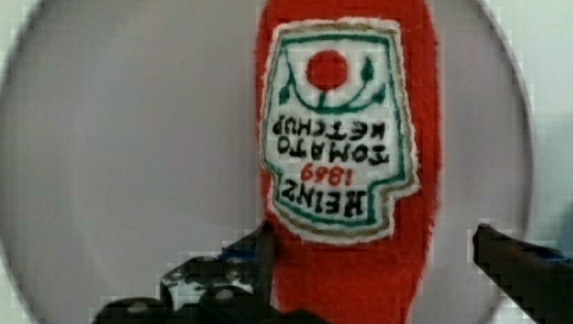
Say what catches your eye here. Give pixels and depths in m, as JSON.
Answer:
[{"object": "plate", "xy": [127, 135], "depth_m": 0.184}]

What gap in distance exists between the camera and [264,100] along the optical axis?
146mm

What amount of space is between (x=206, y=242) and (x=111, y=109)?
0.228 ft

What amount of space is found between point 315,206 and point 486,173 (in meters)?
0.085

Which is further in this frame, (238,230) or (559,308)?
(238,230)

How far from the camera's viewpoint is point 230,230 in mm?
186

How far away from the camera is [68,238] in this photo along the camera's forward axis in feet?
0.612

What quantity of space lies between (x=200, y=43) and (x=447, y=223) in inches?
5.11

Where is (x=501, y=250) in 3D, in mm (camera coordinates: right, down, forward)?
(73, 30, 146)

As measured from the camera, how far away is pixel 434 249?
0.616ft

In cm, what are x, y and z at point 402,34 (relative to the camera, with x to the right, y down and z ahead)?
(3.8, -4.2, 14.0)

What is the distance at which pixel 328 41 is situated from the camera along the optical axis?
14.1 cm

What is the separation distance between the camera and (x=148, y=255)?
18.9cm

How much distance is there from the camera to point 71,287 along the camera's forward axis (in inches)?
7.39

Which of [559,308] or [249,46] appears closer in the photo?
[559,308]

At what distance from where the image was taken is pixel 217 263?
120 millimetres
